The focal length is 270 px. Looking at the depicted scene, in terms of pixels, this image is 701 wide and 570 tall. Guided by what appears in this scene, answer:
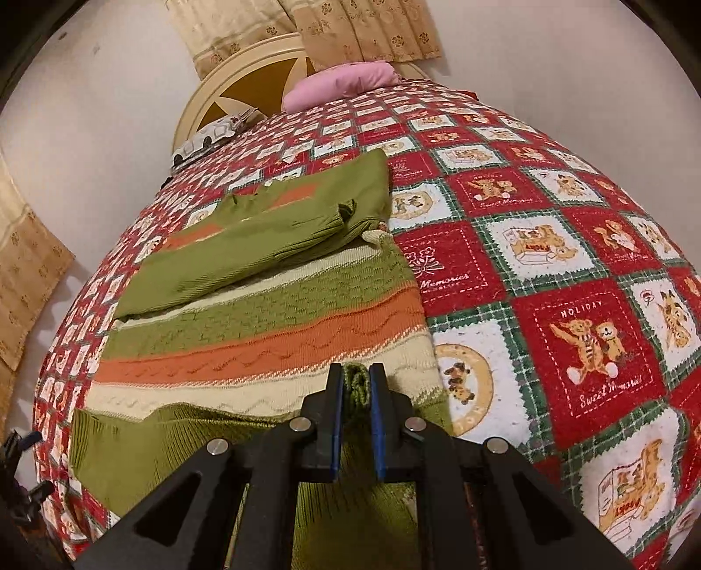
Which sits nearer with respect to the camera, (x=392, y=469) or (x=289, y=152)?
(x=392, y=469)

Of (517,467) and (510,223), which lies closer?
(517,467)

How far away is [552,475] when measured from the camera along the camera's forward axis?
0.07 metres

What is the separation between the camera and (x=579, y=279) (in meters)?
0.13

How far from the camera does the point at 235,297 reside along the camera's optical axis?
0.22 metres

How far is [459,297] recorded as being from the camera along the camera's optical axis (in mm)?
155

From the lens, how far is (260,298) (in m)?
0.21

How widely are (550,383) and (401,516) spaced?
0.09m

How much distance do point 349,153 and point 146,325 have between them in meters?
0.39

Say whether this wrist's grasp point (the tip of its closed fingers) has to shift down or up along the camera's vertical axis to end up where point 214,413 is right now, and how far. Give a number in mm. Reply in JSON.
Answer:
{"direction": "down", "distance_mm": 28}

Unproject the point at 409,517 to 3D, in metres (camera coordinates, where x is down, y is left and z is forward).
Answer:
(0.087, -0.023, 0.080)

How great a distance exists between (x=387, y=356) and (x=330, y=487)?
0.234 ft

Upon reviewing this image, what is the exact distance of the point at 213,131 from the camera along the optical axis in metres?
1.15

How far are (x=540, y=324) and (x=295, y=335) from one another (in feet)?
0.49

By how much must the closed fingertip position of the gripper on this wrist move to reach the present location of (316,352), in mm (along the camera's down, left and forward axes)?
(-6, 22, 27)

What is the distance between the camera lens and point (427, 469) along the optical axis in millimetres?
56

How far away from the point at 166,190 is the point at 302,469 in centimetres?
148.2

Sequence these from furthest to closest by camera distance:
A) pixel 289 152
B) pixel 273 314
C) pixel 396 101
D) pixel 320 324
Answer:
pixel 396 101
pixel 289 152
pixel 273 314
pixel 320 324

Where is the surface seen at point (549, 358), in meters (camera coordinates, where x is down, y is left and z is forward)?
(0.030, -0.102, 0.110)

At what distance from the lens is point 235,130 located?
118.4 cm

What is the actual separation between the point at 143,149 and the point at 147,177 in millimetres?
259

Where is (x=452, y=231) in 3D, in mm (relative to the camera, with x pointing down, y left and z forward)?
(-56, -80, 201)

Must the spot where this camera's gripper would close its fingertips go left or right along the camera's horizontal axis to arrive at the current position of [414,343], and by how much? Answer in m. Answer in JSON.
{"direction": "right", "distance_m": 0.031}

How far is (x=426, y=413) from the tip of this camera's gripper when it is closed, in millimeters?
40

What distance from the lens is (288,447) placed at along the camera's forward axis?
0.07 meters

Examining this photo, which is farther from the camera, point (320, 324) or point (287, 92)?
point (287, 92)

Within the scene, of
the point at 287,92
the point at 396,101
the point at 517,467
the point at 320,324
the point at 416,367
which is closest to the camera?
the point at 517,467
